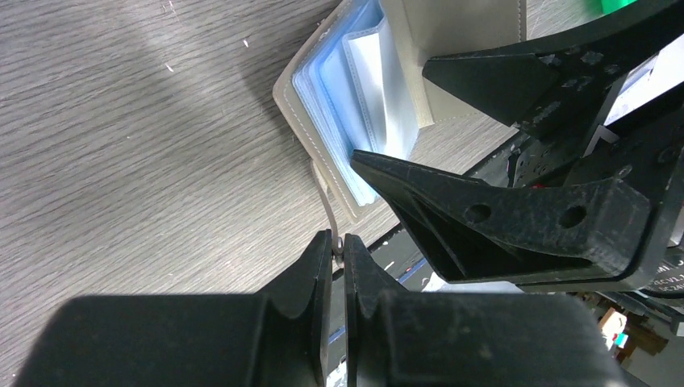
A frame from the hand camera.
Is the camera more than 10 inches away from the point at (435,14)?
no
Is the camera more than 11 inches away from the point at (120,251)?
no
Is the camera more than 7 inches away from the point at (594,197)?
no
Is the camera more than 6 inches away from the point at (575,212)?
no
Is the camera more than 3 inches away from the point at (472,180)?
yes
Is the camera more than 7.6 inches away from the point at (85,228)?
no
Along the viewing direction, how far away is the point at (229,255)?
The camera is 7.8 inches from the point at (229,255).
